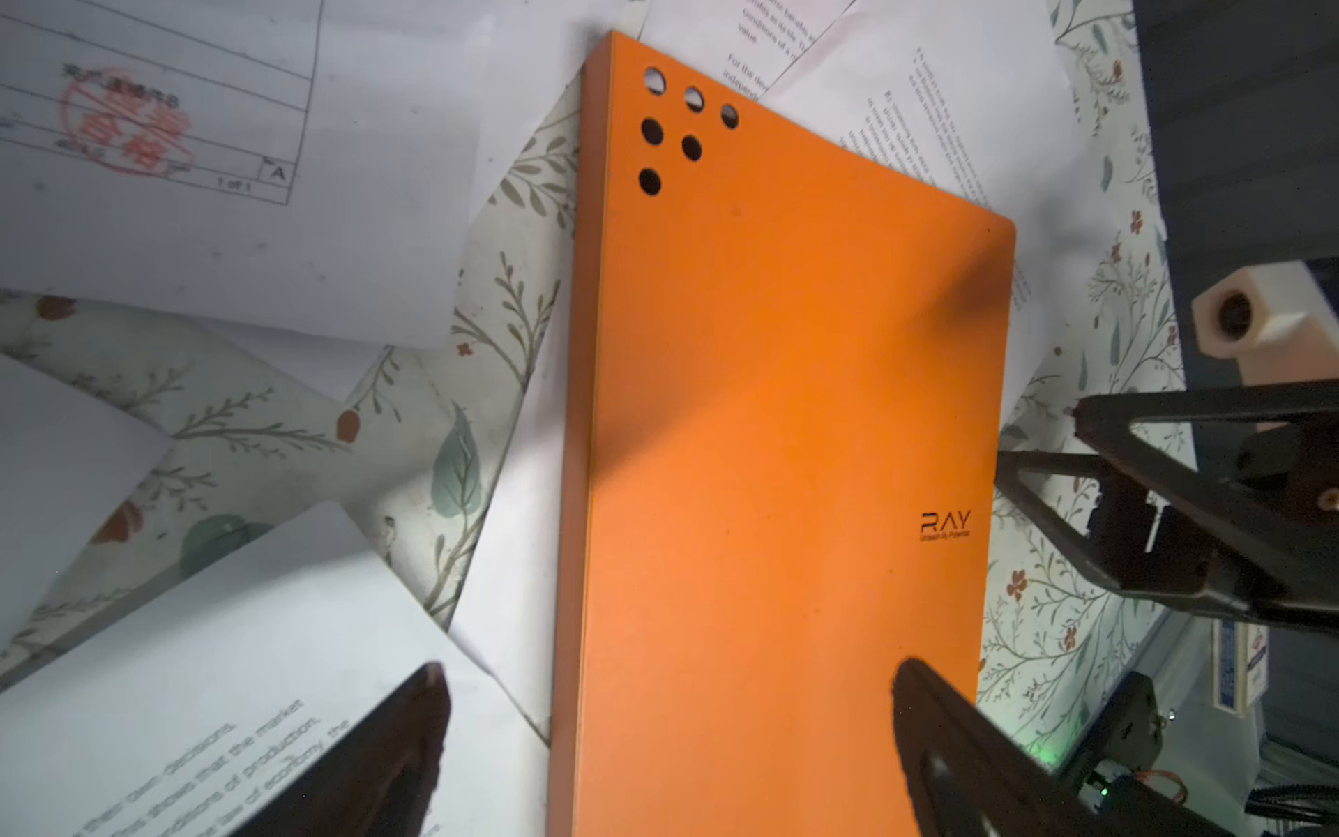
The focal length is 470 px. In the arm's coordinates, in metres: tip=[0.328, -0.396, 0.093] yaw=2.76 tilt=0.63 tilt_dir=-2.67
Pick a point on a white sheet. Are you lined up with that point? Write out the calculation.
White sheet: at (295, 632)
Going straight down, the gripper lands at: (585, 594)
Error right in the picture ≈ -0.076 m
Error up in the picture ≈ -0.002 m
Picture right, in the arm's axes = (cos(yaw), sin(yaw)) = (cos(2.76), sin(2.76)) = (-0.928, 0.372)
Picture up, in the arm's axes = (-sin(yaw), cos(yaw)) = (-0.372, -0.928)
Move = error right · picture right + error up · picture up = -0.076 · (-0.928, 0.372) + (-0.002) · (-0.372, -0.928) = (0.071, -0.026) m
Goal = tip + move = (0.328, -0.396) + (0.071, -0.026) = (0.399, -0.422) m
Distance to move = √(0.071² + (-0.026)²) = 0.076 m
Lined up (within 0.02 m)? 0.076 ≥ 0.02, so no
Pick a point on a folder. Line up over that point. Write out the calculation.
Folder: at (792, 289)
Going straight down, the gripper lands at: (585, 594)
Error right in the picture ≈ 0.081 m
Error up in the picture ≈ 0.097 m
Picture right, in the arm's axes = (cos(yaw), sin(yaw)) = (cos(2.76), sin(2.76)) = (-0.928, 0.372)
Picture up, in the arm's axes = (-sin(yaw), cos(yaw)) = (-0.372, -0.928)
Move = error right · picture right + error up · picture up = 0.081 · (-0.928, 0.372) + 0.097 · (-0.372, -0.928) = (-0.111, -0.060) m
Goal = tip + move = (0.328, -0.396) + (-0.111, -0.060) = (0.217, -0.456) m
Distance to move = √((-0.111)² + (-0.060)²) = 0.126 m
Already lined up (within 0.02 m)? 0.126 ≥ 0.02, so no
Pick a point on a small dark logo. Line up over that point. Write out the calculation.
Small dark logo: at (946, 524)
Going straight down, the gripper lands at: (585, 594)
Error right in the picture ≈ 0.186 m
Error up in the picture ≈ 0.001 m
Picture right, in the arm's axes = (cos(yaw), sin(yaw)) = (cos(2.76), sin(2.76)) = (-0.928, 0.372)
Picture up, in the arm's axes = (-sin(yaw), cos(yaw)) = (-0.372, -0.928)
Move = error right · picture right + error up · picture up = 0.186 · (-0.928, 0.372) + 0.001 · (-0.372, -0.928) = (-0.173, 0.068) m
Goal = tip + move = (0.328, -0.396) + (-0.173, 0.068) = (0.155, -0.328) m
Distance to move = √((-0.173)² + 0.068²) = 0.186 m
Already lined up (within 0.02 m)? 0.186 ≥ 0.02, so no
